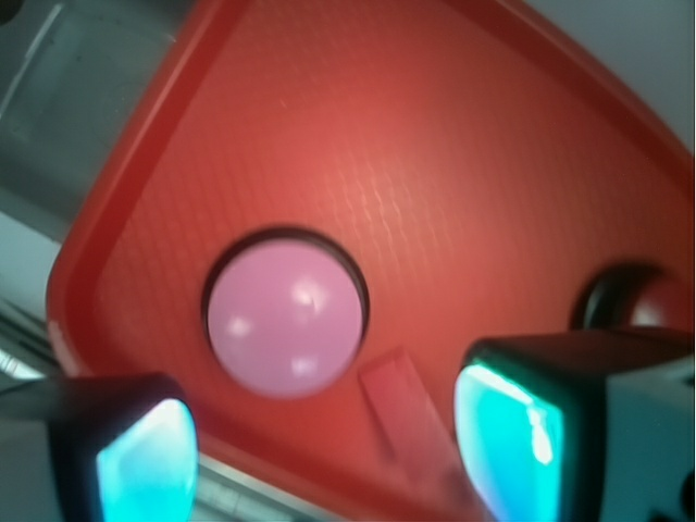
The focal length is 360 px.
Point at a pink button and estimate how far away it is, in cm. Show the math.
Location: (286, 325)
Edges: (284, 238), (284, 397)
Size in pixels = 397 - 238 = 159 px
Physical size: about 7.2 cm
Depth = focal length * physical size / size in pixels = 360 * 7.2 / 159 = 16.3 cm
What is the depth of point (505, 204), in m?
0.206
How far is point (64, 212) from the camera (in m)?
0.184
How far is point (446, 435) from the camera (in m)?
0.191
